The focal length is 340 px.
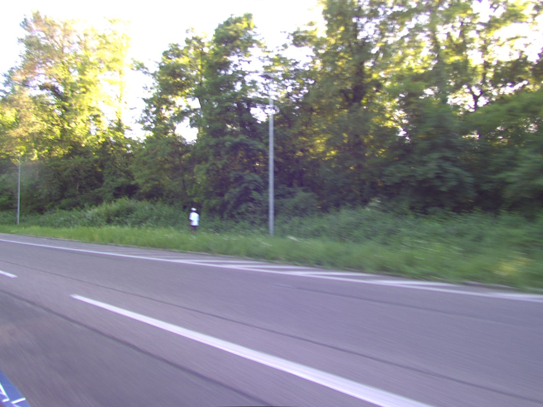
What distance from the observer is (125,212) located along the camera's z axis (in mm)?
26071

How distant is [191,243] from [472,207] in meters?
12.8

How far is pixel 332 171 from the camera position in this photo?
2015 cm

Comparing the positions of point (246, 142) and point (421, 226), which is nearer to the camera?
point (421, 226)

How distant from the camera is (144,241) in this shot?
15583 millimetres

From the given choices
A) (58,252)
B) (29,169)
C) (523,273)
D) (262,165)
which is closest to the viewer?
(523,273)

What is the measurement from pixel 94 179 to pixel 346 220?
35412mm

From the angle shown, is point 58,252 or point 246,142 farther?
point 246,142

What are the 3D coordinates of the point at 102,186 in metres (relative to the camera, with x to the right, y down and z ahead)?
(-17.65, -1.72, 34.78)

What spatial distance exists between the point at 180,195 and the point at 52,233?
1401 cm

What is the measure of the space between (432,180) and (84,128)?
33.0 m

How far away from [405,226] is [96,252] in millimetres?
11726

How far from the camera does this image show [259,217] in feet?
64.9

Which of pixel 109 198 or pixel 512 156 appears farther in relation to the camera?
pixel 109 198

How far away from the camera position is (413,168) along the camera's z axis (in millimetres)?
15554

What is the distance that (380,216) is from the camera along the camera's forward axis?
611 inches

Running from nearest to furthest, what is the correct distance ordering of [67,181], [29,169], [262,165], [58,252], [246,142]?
[58,252], [246,142], [262,165], [29,169], [67,181]

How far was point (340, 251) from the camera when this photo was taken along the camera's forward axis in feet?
33.8

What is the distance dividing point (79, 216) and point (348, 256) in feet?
91.7

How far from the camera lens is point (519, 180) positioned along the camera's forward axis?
1249 centimetres

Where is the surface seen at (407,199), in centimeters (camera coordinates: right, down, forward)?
(641, -17, 1622)

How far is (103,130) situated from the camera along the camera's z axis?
33912 mm

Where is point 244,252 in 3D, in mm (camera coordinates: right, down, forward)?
(-989, 1694, 12107)
